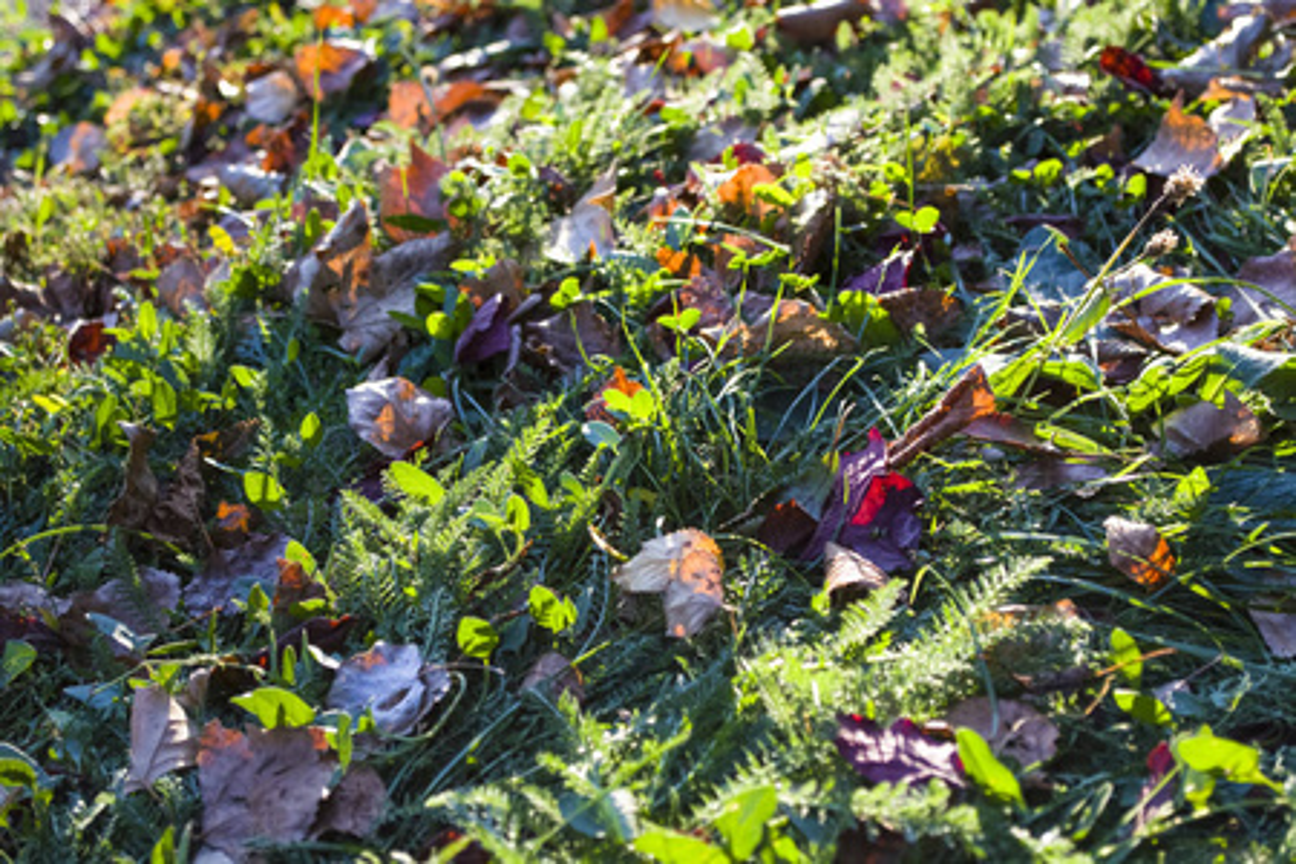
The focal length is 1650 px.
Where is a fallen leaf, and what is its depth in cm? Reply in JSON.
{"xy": [871, 511], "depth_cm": 79.8}
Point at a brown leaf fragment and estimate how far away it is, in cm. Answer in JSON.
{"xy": [390, 686], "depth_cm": 76.0}
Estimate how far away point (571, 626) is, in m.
0.790
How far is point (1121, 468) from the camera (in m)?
0.821
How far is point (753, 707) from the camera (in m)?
0.733
